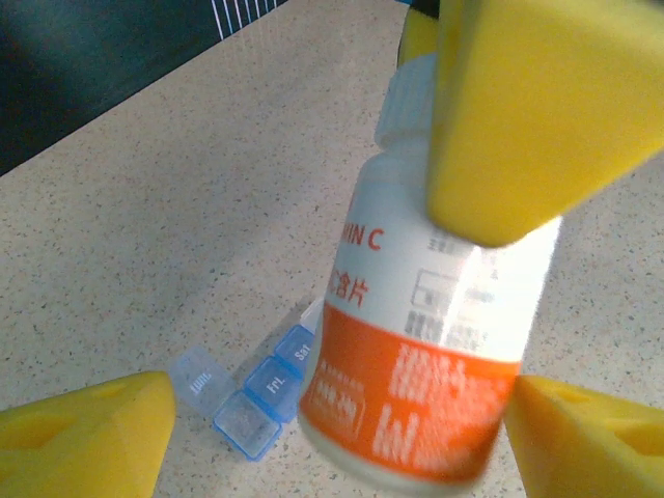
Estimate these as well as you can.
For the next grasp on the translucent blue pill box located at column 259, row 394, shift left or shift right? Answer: left
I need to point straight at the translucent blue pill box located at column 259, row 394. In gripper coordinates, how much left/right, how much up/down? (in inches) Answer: 1.9 in to the left, 5.0 in down
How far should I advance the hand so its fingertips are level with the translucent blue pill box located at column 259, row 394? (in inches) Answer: roughly 4.6 in
